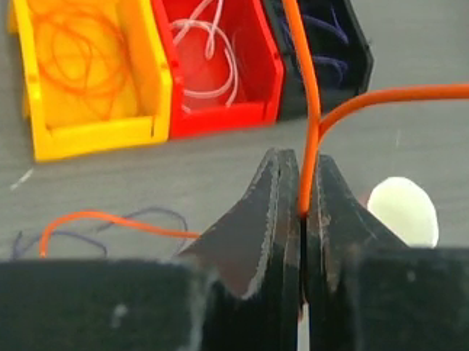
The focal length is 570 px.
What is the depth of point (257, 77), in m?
0.62
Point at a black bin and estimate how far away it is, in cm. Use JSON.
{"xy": [343, 55], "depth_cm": 68.5}
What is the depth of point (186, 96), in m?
0.61
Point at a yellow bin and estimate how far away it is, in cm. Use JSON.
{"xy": [82, 16], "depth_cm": 58.9}
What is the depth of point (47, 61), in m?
0.55
